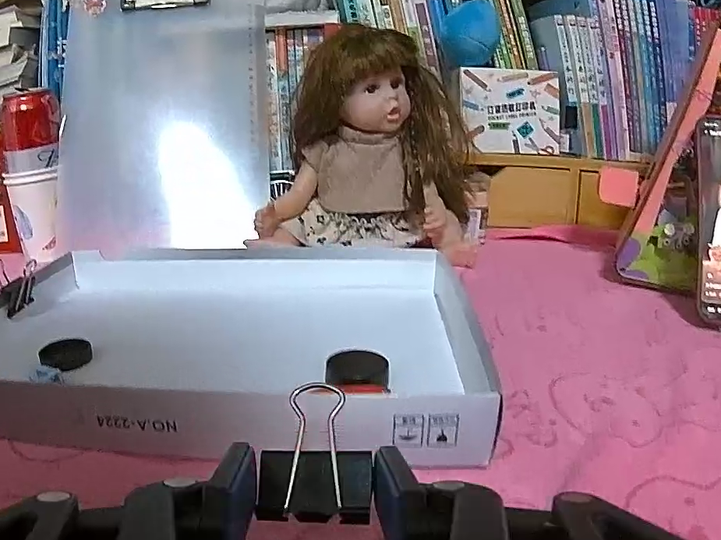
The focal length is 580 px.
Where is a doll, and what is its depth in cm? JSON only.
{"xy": [378, 128], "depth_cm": 52.8}
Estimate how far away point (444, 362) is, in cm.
33.2
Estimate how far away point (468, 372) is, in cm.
29.6
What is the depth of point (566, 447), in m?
0.25
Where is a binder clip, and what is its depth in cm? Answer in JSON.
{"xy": [300, 484], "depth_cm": 13.0}
